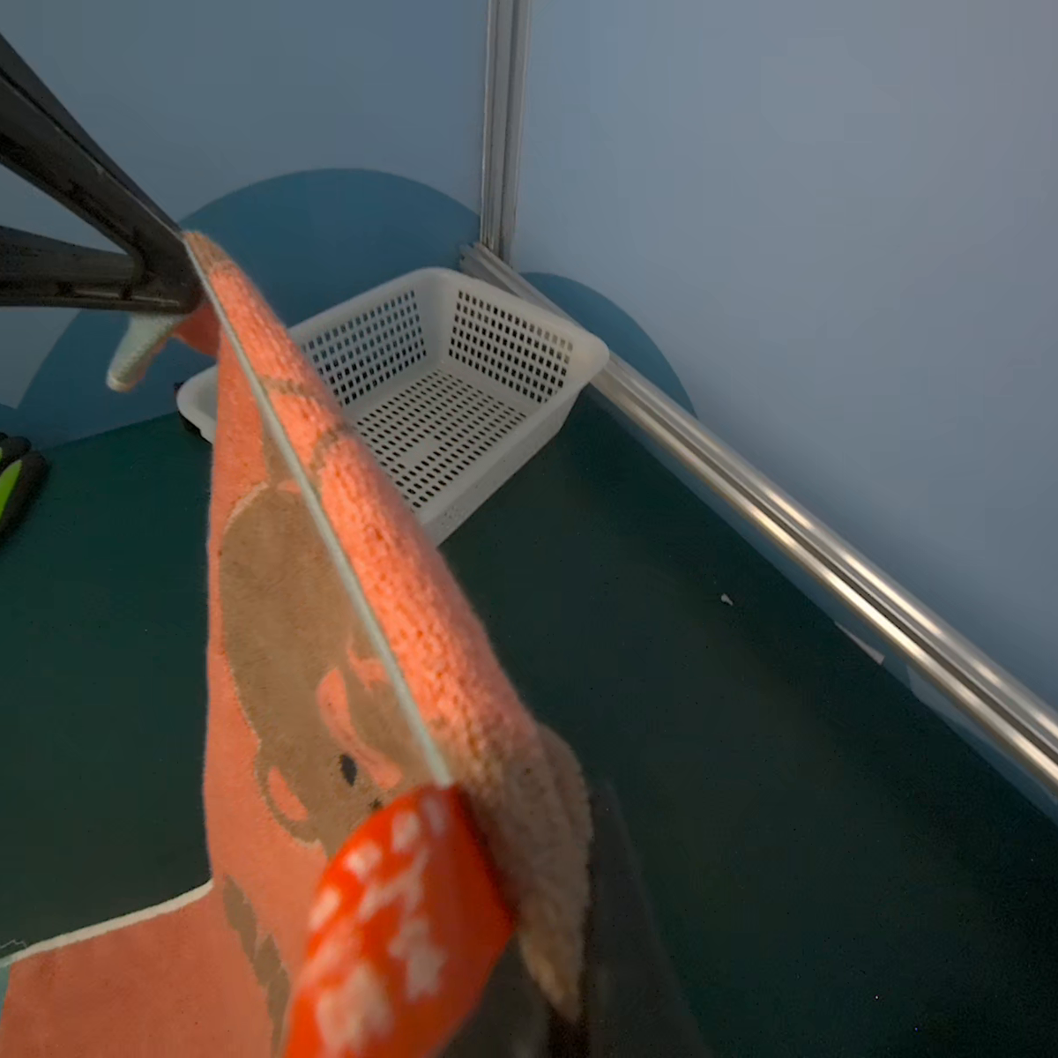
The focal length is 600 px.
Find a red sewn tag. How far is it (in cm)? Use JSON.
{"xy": [413, 923], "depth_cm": 6.1}
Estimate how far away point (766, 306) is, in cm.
52.2
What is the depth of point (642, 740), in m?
0.455
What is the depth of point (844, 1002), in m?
0.357
